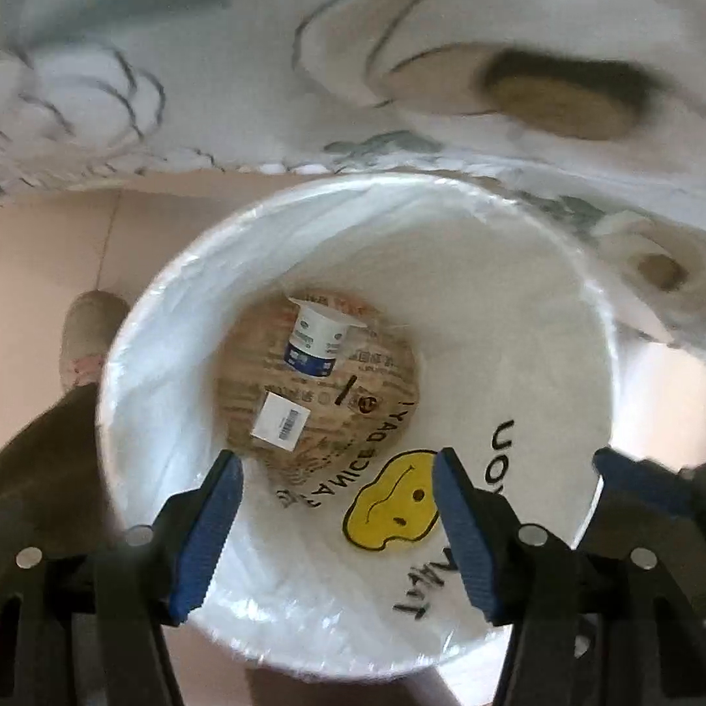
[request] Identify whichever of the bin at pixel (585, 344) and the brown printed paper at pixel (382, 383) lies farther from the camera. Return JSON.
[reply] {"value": "brown printed paper"}
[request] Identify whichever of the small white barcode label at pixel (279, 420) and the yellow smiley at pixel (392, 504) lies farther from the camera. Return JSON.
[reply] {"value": "small white barcode label"}
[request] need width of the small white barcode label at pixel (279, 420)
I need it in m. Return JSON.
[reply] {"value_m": 0.05}
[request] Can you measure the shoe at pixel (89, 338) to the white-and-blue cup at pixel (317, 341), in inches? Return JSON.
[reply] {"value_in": 9}
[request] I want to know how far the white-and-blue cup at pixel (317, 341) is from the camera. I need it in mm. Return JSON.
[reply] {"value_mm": 387}
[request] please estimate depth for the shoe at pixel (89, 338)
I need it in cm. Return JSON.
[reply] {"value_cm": 33}
